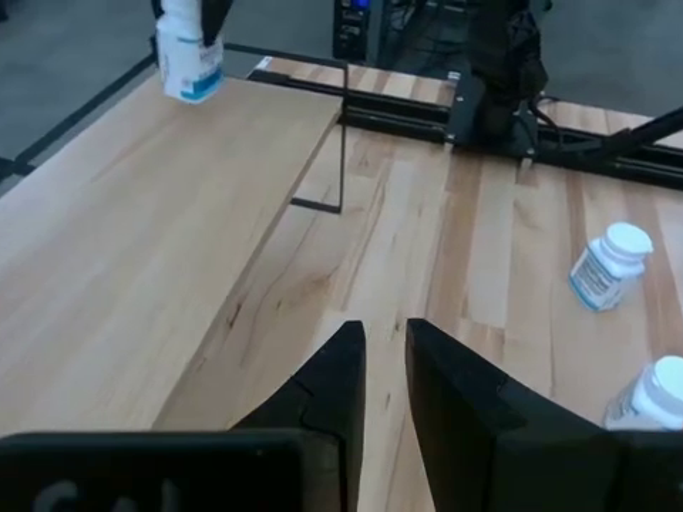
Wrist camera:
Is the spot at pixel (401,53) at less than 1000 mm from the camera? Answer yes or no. No
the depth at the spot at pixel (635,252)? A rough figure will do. Approx. 417 mm
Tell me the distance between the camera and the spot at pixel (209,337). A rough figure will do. Approx. 271 mm
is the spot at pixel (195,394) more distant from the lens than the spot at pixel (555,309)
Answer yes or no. No
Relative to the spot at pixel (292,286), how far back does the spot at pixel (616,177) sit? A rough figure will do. Approx. 143 mm
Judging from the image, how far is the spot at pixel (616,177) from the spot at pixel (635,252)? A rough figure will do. Approx. 252 mm
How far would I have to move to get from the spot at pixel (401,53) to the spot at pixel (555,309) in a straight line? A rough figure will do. Approx. 2340 mm
